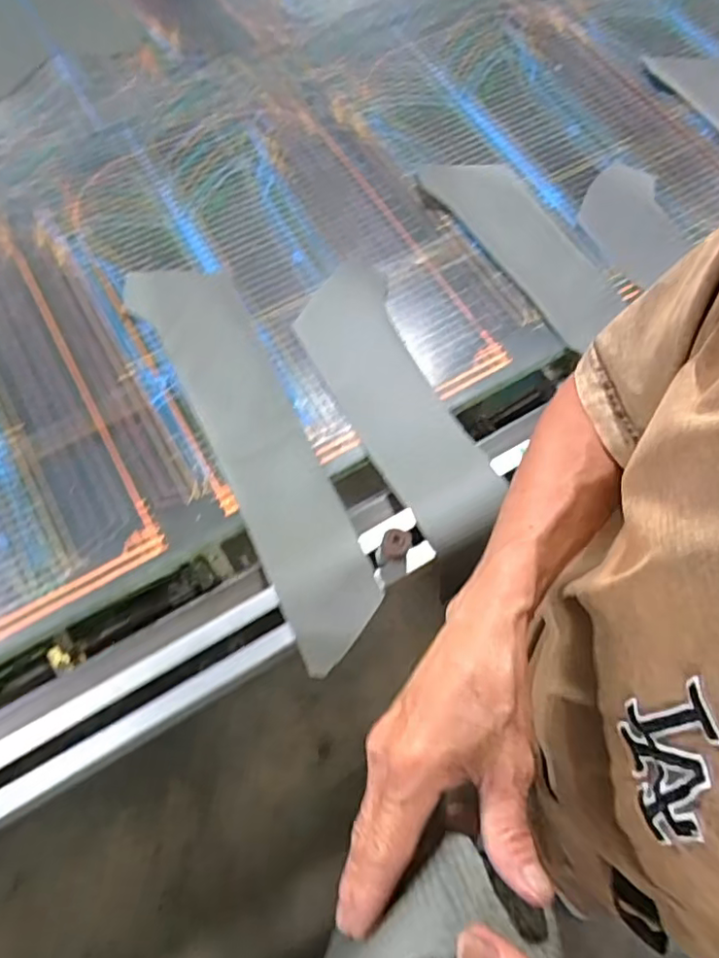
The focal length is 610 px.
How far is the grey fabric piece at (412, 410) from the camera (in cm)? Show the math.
Edges: (325, 282), (478, 534)
True size ≈ 29.0 cm
Apparent size = √((478 − 325)² + (534 − 282)²) = 295 px
Depth = focal length × true size / apparent size = 610 × 29.0 / 295 = 60.0 cm
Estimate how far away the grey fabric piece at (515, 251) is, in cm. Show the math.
Edges: (429, 165), (594, 339)
True size ≈ 27.1 cm
Apparent size = √((594 − 429)² + (339 − 165)²) = 240 px
Depth = focal length × true size / apparent size = 610 × 27.1 / 240 = 68.9 cm
